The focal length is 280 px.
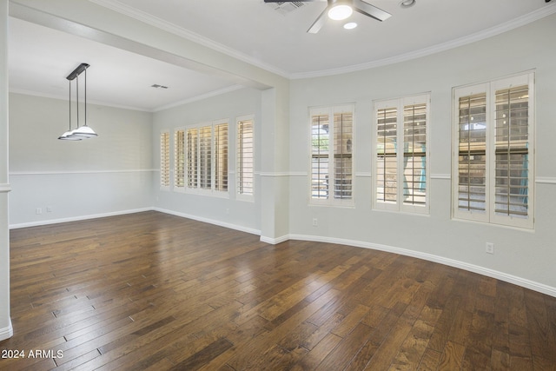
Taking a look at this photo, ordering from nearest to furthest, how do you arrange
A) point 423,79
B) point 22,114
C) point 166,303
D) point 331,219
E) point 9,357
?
point 9,357 → point 166,303 → point 423,79 → point 331,219 → point 22,114

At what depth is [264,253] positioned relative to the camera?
13.9 feet

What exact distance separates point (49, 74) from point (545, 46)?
22.7 feet

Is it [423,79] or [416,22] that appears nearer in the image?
[416,22]

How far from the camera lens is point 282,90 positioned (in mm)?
4742

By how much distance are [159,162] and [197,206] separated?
212cm

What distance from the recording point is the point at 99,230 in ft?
18.6

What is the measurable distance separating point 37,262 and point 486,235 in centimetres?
572

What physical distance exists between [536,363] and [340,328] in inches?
50.8

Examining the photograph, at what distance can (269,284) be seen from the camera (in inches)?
123

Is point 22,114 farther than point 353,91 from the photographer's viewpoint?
Yes

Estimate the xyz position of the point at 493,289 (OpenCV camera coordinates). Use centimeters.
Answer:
(229, 110, 300)

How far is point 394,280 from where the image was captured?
127 inches

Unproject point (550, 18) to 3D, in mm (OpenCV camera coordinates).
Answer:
(2720, -1666, 2826)

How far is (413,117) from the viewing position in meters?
3.91

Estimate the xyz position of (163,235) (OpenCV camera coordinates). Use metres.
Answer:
(-2.15, 0.93, 5.32)

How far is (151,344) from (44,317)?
3.76ft

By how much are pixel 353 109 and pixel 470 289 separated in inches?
112

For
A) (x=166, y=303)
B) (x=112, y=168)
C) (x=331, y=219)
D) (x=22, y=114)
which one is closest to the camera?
(x=166, y=303)

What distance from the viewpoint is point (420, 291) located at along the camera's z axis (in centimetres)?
296

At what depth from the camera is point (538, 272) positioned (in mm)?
2971

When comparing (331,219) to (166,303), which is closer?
(166,303)

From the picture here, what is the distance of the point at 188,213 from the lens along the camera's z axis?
692cm
